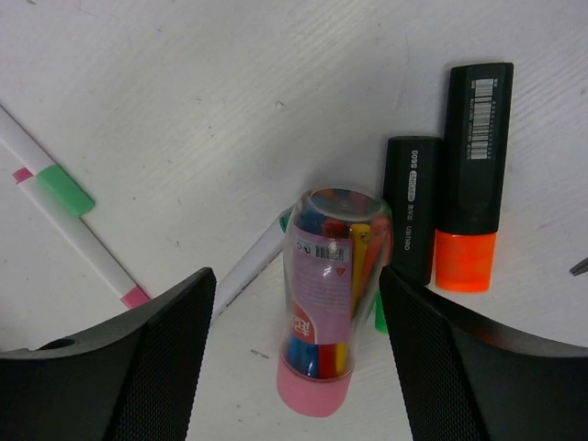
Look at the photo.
Only counting the approach direction, the green highlighter near [409, 207] is forward of the fingertip plane by 3.3cm.
The distance from the camera to the orange highlighter near [472, 175] is 15.8cm.
Aligning the TCP with the green highlighter near [409, 207] requires a shift to the right.
The straight-line distance between the gripper tips and the tube near [317, 303] is 2.4cm.
The side-to-side move that centers the gripper on the orange highlighter near [472, 175] is 7.7cm to the right.
